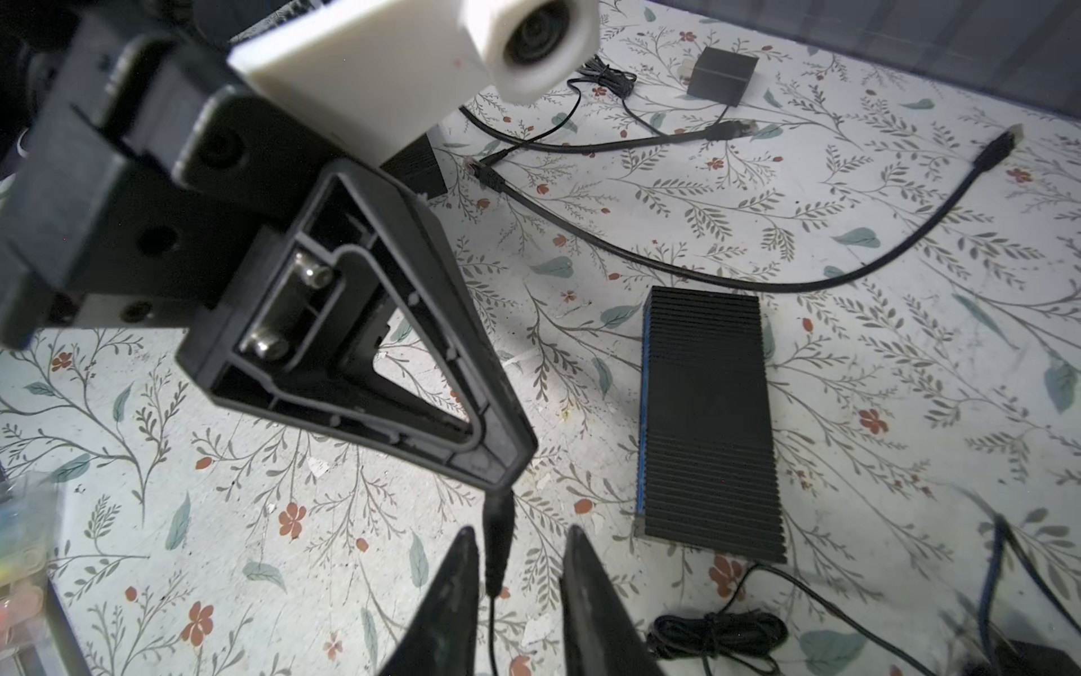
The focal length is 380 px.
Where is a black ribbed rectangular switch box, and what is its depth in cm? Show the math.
Location: (707, 466)
Edge pixels: (710, 549), (719, 293)
Size in pixels = √((719 - 710)² + (549 - 293)²) = 256 px
Actual size ≈ 13.8 cm
Depth = focal length · actual size / size in pixels = 380 · 13.8 / 256 = 20.5 cm
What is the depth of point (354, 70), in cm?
9.4
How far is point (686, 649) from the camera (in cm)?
18.5
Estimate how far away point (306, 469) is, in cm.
24.5
